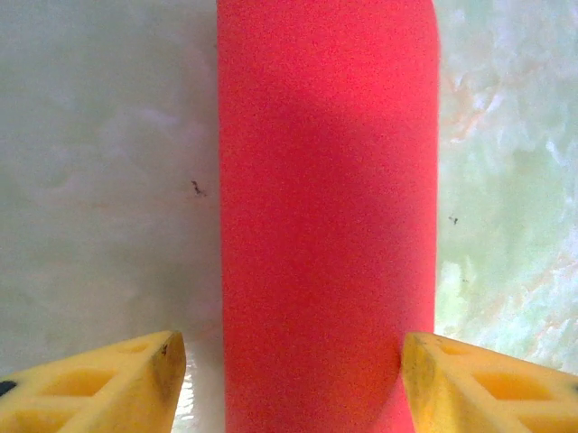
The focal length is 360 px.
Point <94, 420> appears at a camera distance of 5 centimetres.
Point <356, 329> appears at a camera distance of 10 centimetres.
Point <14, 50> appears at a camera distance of 8 centimetres.
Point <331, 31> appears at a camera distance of 9 centimetres.
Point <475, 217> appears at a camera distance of 15 centimetres.
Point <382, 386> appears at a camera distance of 11 centimetres.
